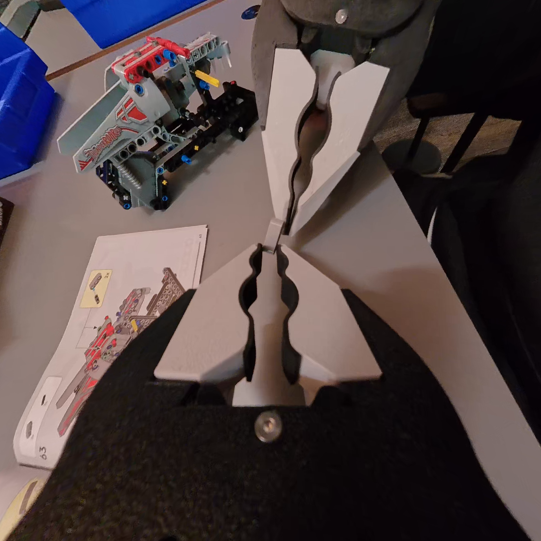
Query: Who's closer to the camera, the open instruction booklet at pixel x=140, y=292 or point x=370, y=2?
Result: point x=370, y=2
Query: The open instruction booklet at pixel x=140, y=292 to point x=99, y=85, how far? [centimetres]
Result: 39.3 cm
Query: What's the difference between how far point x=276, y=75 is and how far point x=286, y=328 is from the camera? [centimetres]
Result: 4.8 cm
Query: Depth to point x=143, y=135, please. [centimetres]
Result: 18.1 cm
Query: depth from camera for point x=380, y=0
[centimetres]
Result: 10.9 cm
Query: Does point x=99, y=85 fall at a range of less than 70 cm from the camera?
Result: yes
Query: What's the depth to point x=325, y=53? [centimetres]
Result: 13.4 cm
